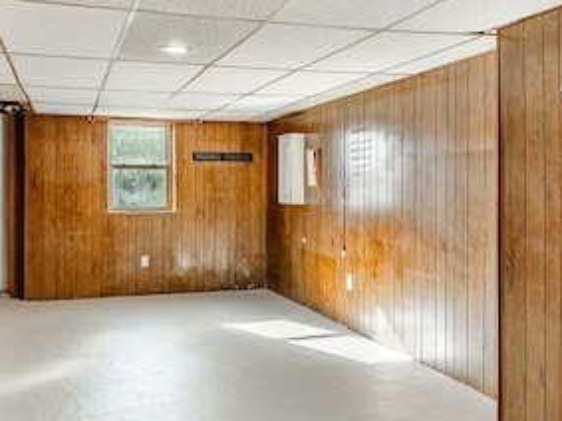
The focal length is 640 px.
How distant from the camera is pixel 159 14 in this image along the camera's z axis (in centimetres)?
288

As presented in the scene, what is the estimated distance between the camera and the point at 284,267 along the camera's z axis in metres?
7.35

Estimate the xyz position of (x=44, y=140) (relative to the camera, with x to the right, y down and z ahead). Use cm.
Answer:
(-259, -78, 704)

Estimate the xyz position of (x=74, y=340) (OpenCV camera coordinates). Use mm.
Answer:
(-1688, 1059, 5276)

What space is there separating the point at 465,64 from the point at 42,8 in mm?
2555

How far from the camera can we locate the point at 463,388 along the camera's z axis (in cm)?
405

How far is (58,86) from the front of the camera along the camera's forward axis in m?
5.02

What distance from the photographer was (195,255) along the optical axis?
7654 millimetres

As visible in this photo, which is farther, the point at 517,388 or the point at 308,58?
the point at 308,58

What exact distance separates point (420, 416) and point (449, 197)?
1.47 metres

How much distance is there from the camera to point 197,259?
25.2ft

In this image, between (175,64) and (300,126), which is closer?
(175,64)

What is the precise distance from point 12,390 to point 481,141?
327 cm

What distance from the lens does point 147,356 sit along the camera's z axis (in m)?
4.77

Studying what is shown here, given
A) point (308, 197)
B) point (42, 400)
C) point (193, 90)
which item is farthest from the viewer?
point (308, 197)

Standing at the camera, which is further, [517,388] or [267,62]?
[267,62]

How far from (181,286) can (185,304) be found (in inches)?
32.5

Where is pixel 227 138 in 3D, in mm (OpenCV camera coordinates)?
(-648, -876, 7713)

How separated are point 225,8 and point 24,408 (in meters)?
2.49

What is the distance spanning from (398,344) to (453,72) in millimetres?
2111

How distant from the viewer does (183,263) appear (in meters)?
7.62

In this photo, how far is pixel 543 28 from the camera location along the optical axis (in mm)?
2966

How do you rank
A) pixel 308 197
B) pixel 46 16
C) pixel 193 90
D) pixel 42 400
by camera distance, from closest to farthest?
pixel 46 16
pixel 42 400
pixel 193 90
pixel 308 197
